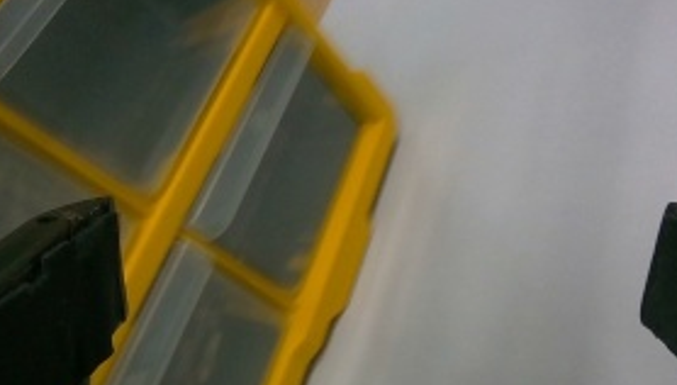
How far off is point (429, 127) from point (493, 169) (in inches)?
2.31

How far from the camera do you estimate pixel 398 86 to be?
0.36m

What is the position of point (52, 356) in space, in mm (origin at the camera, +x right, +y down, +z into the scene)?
(-39, 22, 71)

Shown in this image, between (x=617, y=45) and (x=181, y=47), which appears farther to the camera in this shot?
(x=617, y=45)

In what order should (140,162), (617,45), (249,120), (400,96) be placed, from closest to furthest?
(140,162)
(249,120)
(617,45)
(400,96)

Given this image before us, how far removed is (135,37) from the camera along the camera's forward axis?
8.22 inches

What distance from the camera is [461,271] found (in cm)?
25.8

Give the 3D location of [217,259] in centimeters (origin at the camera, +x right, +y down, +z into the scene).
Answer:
(-5.3, 3.0, 23.2)

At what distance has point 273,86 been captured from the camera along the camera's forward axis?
253mm

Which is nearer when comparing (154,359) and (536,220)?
(154,359)

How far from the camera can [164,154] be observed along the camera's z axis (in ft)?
0.71

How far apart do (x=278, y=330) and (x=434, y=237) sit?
0.09 metres

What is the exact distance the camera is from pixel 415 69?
36.3 centimetres

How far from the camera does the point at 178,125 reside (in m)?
0.22

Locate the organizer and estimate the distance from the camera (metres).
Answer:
[183, 201], 0.219 metres

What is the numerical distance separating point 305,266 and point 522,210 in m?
0.11

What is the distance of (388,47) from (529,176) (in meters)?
0.17

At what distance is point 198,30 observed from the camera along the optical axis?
23.2 cm
